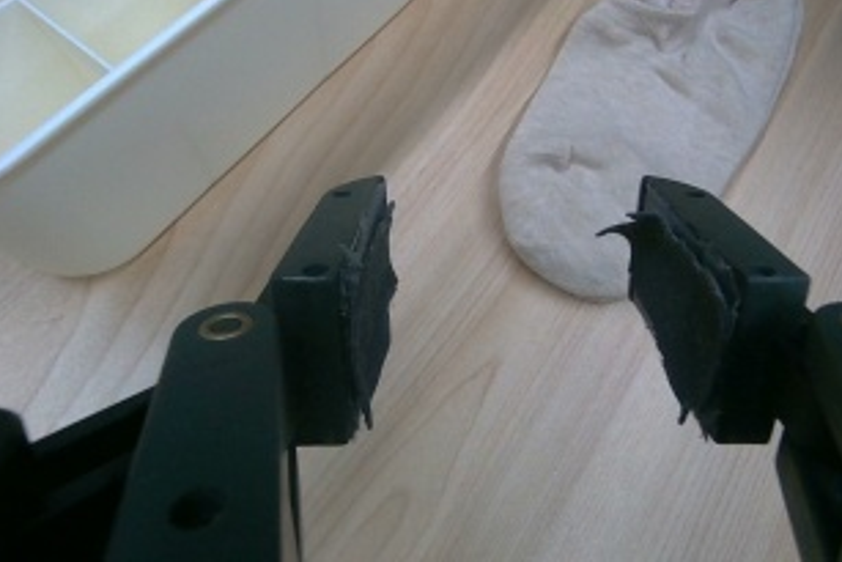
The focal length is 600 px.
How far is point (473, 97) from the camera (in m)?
0.23
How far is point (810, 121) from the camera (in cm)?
24.8
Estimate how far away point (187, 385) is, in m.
0.06
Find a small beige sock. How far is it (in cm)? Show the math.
Pixel: (654, 97)
Endpoints: (561, 51), (736, 168)
Size in the image = √((736 - 561)² + (168 - 51)²) = 211 px
Real size ≈ 8.5 cm
Depth = focal length × real size / size in the image = 600 × 8.5 / 211 = 24.2 cm
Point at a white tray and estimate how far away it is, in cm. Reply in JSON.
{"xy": [119, 34], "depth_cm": 20.9}
